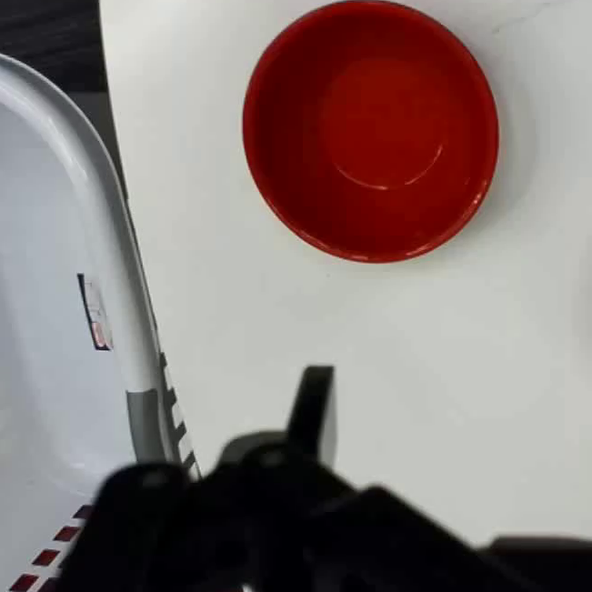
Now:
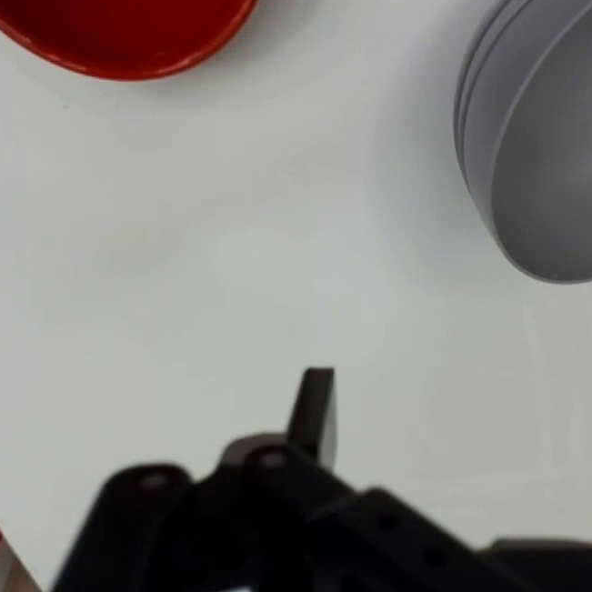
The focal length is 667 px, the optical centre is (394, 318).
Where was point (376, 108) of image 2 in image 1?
[577, 269]
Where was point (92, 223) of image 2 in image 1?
[340, 362]
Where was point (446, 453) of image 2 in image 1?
out of view
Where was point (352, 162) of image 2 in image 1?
[555, 313]
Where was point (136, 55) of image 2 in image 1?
[389, 245]
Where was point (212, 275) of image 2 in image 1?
[432, 405]
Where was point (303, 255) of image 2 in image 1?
[510, 389]
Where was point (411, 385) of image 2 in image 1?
out of view
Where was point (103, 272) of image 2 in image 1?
[345, 401]
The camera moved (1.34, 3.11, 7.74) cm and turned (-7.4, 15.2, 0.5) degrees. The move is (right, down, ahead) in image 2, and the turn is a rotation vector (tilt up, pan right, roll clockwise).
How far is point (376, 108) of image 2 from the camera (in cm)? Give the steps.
Same point in image 1: (577, 269)
Lens distortion: small
With the camera's turn undone = (577, 269) rotated by (7.4, -15.2, -0.5) degrees = (396, 183)
Shift in y = 183 − 108 = 75 px
Pixels from centre = 183 − 318 = -135 px
Depth = (focal length × move down − pixels from centre × move ahead) ÷ shift = (667 × 3.11 − (-135) × 7.74) ÷ 75 = (2074.37 − (-1044.9)) ÷ 75 = 3119.27 ÷ 75 = 41.6 cm
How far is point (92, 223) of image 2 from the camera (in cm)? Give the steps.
Same point in image 1: (340, 362)
Lens distortion: small
With the camera's turn undone = (340, 362) rotated by (7.4, -15.2, -0.5) degrees = (153, 277)
Shift in x = 153 − 92 = 61 px
Pixels from centre = 153 − 394 = -241 px
Depth = (focal length × move right − pixels from centre × move ahead) ÷ shift = (667 × 1.34 − (-241) × 7.74) ÷ 61 = (893.78 − (-1865.34)) ÷ 61 = 2759.12 ÷ 61 = 45.2 cm
